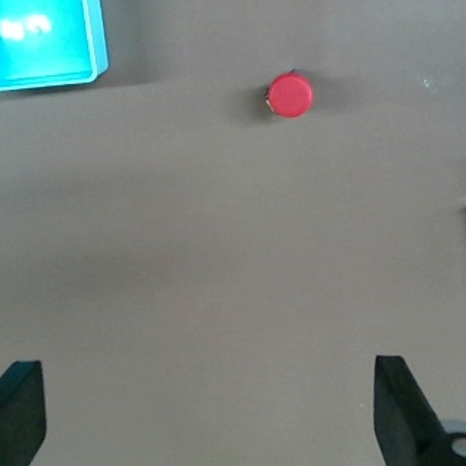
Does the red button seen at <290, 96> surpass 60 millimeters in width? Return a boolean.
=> false
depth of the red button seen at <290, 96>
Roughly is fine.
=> 49 centimeters
